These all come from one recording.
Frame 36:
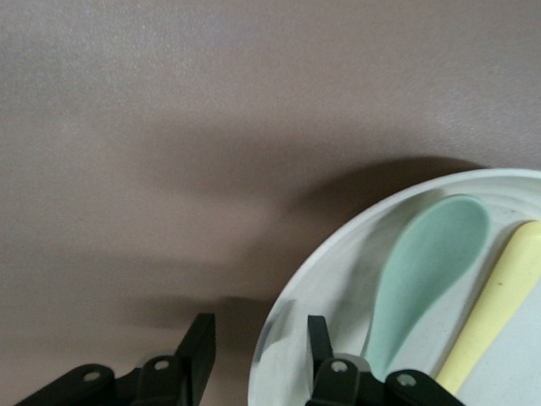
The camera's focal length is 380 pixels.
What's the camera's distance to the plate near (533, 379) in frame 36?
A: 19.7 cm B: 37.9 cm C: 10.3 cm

A: 19.7 cm

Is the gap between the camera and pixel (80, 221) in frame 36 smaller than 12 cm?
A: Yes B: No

B: No

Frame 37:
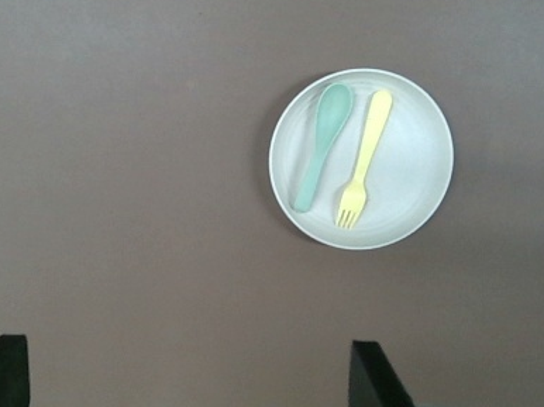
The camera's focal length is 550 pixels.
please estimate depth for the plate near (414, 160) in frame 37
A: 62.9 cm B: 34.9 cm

A: 62.9 cm

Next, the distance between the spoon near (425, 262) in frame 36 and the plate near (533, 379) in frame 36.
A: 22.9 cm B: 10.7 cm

B: 10.7 cm

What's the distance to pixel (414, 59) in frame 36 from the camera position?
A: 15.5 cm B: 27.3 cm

A: 15.5 cm

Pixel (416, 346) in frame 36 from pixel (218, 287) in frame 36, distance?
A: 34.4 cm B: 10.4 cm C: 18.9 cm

B: 10.4 cm

